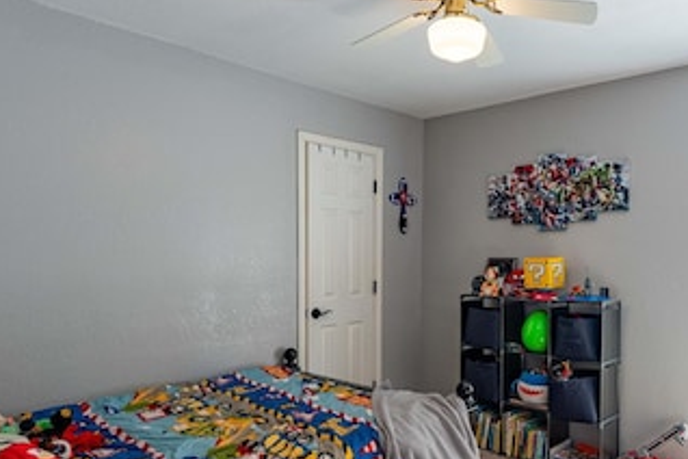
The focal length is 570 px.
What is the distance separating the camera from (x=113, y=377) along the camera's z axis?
3.04 meters

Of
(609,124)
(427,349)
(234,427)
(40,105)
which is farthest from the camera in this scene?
(427,349)

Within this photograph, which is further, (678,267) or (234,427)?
(678,267)

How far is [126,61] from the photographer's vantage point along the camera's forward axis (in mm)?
3137

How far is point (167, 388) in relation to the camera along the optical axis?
3.03 meters

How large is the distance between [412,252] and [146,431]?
2.59 m

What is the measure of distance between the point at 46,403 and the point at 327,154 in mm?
2141

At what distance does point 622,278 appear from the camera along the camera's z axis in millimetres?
3327

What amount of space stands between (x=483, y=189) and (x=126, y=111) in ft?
7.82

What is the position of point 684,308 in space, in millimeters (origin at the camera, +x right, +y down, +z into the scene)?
(2013, 463, 3024)

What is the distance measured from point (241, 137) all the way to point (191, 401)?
1.55m

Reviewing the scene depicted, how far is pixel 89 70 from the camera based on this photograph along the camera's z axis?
3.02m

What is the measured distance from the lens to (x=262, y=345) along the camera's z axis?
3.61 meters

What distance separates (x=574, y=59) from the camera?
10.2 feet

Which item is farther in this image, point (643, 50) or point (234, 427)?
point (643, 50)

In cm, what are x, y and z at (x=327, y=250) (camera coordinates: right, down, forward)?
(-8, 15, 393)

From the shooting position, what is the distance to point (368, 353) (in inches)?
165

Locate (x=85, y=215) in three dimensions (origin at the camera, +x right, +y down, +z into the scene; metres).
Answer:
(-1.20, -0.05, 2.97)

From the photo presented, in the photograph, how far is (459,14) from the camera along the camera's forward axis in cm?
202

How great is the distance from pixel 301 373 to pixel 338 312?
75 cm

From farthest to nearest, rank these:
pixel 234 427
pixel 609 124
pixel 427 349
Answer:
pixel 427 349
pixel 609 124
pixel 234 427

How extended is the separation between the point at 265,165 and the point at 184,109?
1.81 ft
